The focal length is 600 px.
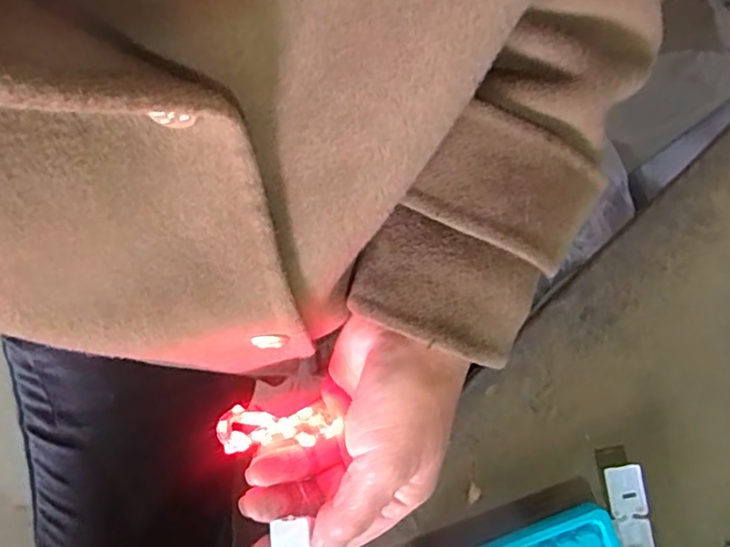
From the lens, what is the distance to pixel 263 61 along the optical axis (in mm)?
185

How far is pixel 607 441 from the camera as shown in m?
0.34

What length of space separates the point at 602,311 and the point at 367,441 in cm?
18.3

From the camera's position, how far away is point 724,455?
34.8 centimetres

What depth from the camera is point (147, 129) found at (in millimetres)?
181

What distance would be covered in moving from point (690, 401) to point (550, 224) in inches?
6.94

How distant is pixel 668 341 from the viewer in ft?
1.18

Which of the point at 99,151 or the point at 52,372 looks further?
the point at 52,372

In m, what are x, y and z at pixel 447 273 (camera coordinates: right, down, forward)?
(0.034, 0.000, 0.251)

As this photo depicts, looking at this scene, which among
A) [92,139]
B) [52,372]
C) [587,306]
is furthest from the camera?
[52,372]

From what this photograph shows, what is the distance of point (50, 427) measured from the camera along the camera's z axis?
392 mm

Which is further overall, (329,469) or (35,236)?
(329,469)

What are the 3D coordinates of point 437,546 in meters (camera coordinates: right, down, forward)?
(0.039, 0.149, 0.325)

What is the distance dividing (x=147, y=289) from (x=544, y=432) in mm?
239

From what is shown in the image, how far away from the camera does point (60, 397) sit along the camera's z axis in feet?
1.29

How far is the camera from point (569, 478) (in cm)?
33.9

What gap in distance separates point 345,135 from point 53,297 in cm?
11.5

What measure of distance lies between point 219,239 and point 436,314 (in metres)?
0.09

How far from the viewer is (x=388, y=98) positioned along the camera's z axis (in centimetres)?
18.6

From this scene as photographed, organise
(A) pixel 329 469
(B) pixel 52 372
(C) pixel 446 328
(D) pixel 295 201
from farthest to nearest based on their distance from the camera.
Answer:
(B) pixel 52 372, (A) pixel 329 469, (C) pixel 446 328, (D) pixel 295 201

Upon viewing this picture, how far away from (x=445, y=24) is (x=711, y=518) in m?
0.32

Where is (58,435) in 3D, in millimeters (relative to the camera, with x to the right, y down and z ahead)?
(-200, 106, 388)

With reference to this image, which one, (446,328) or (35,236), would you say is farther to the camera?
(446,328)
